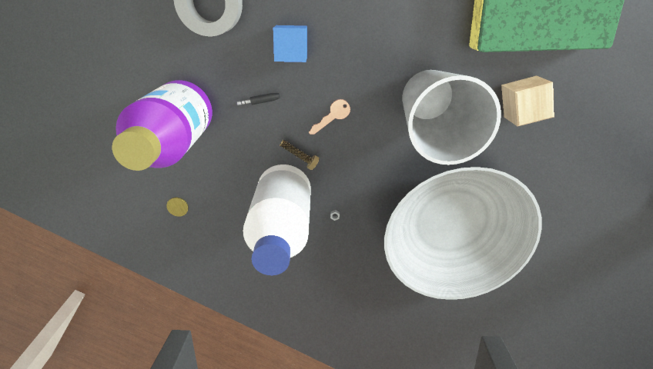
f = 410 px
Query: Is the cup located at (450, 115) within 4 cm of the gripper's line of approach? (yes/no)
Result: No.
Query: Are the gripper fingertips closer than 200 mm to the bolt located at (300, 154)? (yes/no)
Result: No.
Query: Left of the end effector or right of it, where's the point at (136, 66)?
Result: left
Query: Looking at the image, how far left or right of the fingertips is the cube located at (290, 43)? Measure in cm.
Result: 4.0 left
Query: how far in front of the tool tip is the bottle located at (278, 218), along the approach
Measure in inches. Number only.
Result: 7.7
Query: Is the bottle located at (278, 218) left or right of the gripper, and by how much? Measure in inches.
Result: 1.9 left
